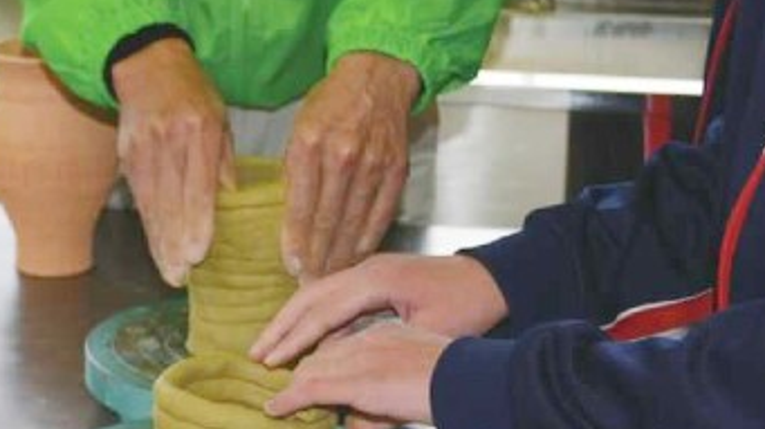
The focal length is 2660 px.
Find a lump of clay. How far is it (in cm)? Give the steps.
Position in the image: (241, 263)
Edge pixels: (220, 351), (265, 160)
Apparent span = √((265 - 220)² + (351 - 160)²) = 196 px
Real span ≈ 13.3 cm
Depth = focal length · real span / apparent span = 2660 · 13.3 / 196 = 180.5 cm
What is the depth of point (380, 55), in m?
1.860
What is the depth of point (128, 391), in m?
1.785
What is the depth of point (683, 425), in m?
1.409
